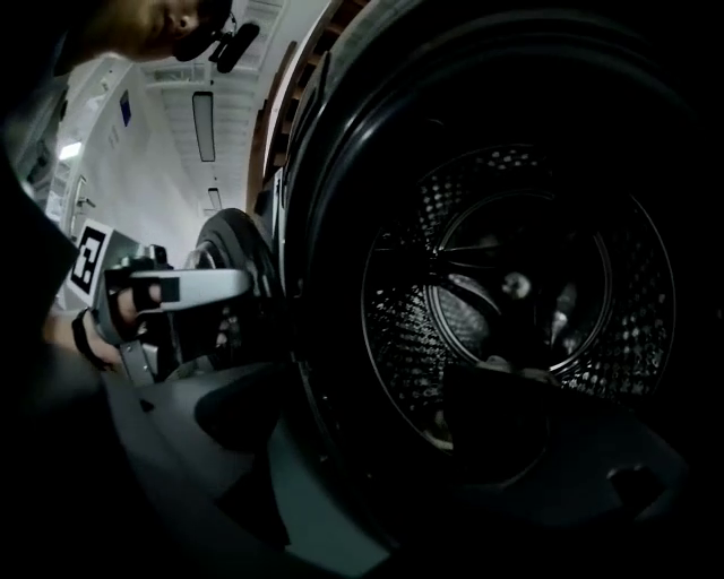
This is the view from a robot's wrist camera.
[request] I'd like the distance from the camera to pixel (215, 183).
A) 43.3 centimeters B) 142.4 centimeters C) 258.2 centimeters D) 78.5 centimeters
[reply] C
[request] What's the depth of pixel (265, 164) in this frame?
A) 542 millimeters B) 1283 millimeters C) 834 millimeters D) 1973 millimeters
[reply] B
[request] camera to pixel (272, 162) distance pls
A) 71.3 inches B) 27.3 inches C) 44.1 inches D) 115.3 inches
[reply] C
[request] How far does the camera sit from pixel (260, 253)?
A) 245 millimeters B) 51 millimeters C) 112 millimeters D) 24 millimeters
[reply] A
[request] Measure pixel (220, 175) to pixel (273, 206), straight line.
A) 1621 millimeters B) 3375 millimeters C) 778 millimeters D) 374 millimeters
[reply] B
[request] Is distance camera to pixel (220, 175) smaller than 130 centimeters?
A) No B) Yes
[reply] A
